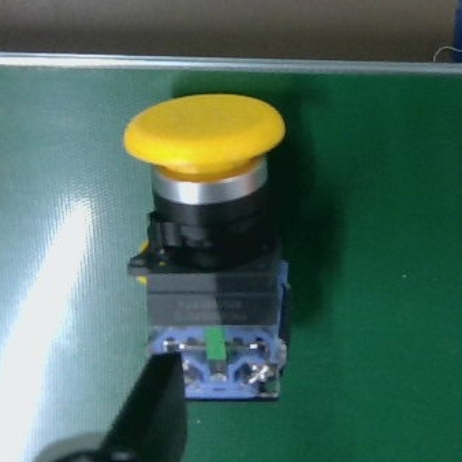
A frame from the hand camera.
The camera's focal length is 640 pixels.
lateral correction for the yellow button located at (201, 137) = Left.
